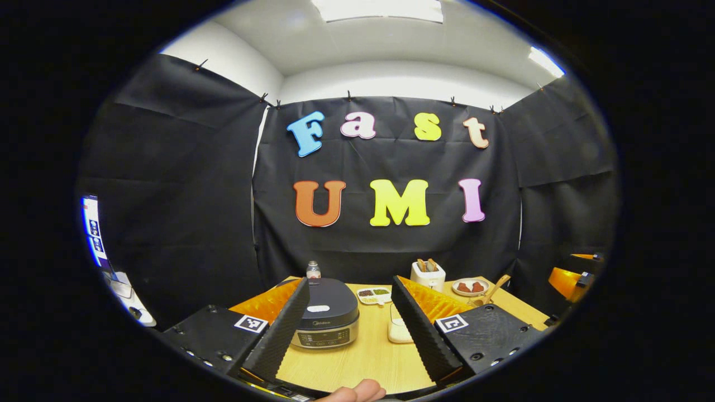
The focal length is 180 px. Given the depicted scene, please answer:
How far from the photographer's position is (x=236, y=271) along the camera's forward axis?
78.6 cm

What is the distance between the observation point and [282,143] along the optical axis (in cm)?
101.2

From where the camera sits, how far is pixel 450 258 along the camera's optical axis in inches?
31.95

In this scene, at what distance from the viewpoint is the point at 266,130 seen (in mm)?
1019

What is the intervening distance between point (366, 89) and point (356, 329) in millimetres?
1602

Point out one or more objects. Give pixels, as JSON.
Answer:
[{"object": "bench", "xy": [368, 357]}]

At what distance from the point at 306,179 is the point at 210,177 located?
0.55 metres

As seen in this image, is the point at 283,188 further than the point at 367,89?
No

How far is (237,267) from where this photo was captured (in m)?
0.79

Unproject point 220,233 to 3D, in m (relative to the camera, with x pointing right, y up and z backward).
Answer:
(-0.719, -0.186, -0.735)

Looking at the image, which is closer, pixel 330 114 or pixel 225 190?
pixel 225 190

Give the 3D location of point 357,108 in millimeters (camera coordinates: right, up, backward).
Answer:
(11, 700, -1022)

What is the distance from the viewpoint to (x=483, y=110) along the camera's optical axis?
2.992ft

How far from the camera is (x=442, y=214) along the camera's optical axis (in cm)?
87.1

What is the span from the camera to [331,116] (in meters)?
1.02

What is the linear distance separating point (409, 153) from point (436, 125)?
0.33 m

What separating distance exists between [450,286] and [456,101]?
1459mm

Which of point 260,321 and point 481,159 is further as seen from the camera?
point 481,159
